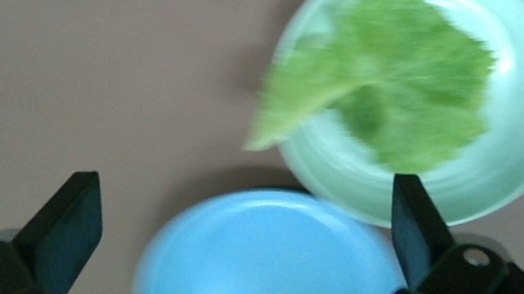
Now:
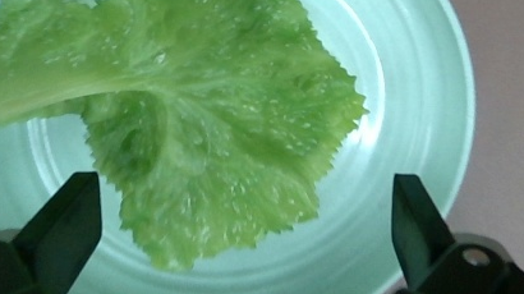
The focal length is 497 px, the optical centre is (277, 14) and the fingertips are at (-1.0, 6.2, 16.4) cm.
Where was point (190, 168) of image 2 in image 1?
[403, 120]
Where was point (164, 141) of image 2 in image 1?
[384, 109]
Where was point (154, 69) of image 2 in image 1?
[369, 71]
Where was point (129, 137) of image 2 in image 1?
[366, 112]
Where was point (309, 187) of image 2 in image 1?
[474, 114]
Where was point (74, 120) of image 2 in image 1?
[332, 112]
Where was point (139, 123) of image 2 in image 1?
[369, 102]
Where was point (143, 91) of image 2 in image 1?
[367, 85]
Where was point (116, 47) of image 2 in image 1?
[346, 66]
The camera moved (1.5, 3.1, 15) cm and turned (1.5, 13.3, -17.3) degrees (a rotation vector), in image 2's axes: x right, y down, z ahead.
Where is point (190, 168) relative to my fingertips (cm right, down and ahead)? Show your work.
Same point in image 1: (403, 120)
Lens distortion: small
Corrected for the turn = (403, 120) rotated by (-1.5, -13.3, 17.3) degrees = (249, 146)
Parallax in x = 249 - 190 = 59 px
Pixels from centre = 249 - 277 = -28 px
Depth = (focal length * move right - pixels from centre * move ahead) / parallax = (497 * 1.5 - (-28) * 15) / 59 = (745.5 - (-420)) / 59 = 1165.5 / 59 = 19.8 cm
Right of the camera = (x - centre x) * depth / focal length = (190 - 277) * 19.8 / 497 = -3.5 cm
Down from the camera = (y - centre y) * depth / focal length = (168 - 14) * 19.8 / 497 = 6.1 cm
From the fingertips = (right, down, depth) - fingertips = (-3.5, 6.1, 19.8) - (-1.0, 6.2, 16.4) = (-2.5, -0.1, 3.4) cm
If I closed now, would that point be between the fingertips? no
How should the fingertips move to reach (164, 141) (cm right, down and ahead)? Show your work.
Same point in image 1: (384, 109)
Lens distortion: small
Corrected for the turn = (384, 109) rotated by (-1.5, -13.3, 17.3) degrees = (235, 131)
Parallax in x = 235 - 164 = 71 px
Pixels from centre = 235 - 277 = -42 px
Depth = (focal length * move right - pixels from centre * move ahead) / parallax = (497 * 1.5 - (-42) * 15) / 71 = (745.5 - (-630)) / 71 = 1375.5 / 71 = 19.4 cm
Right of the camera = (x - centre x) * depth / focal length = (164 - 277) * 19.4 / 497 = -4.4 cm
Down from the camera = (y - centre y) * depth / focal length = (141 - 14) * 19.4 / 497 = 5.0 cm
From the fingertips = (right, down, depth) - fingertips = (-4.4, 5.0, 19.4) - (-1.0, 6.2, 16.4) = (-3.4, -1.2, 3.0) cm
If I closed now, would that point be between the fingertips? no
